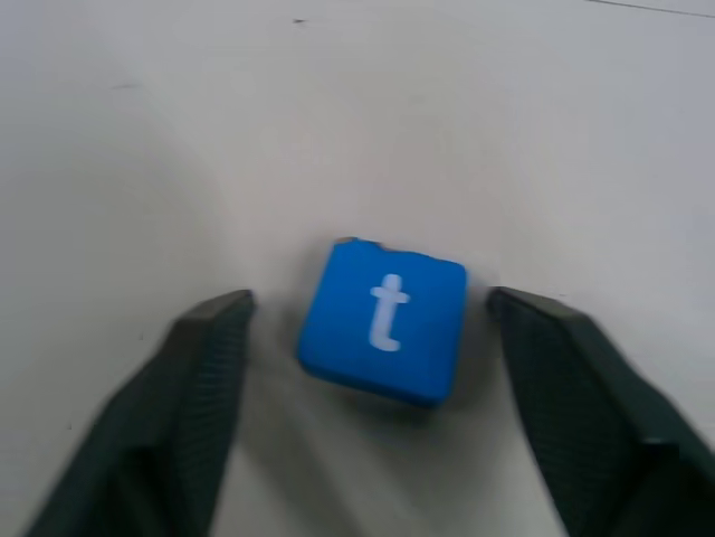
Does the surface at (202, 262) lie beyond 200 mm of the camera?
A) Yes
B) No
B) No
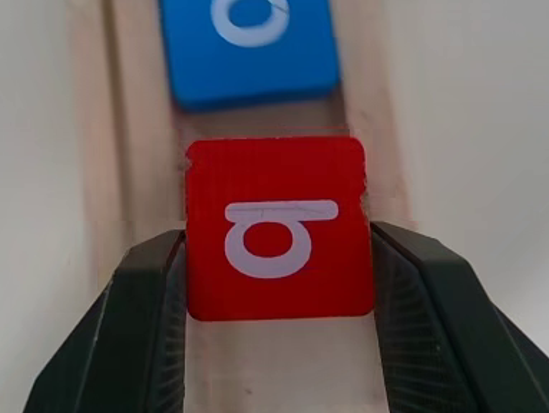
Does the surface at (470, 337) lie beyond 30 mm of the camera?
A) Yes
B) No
A) Yes
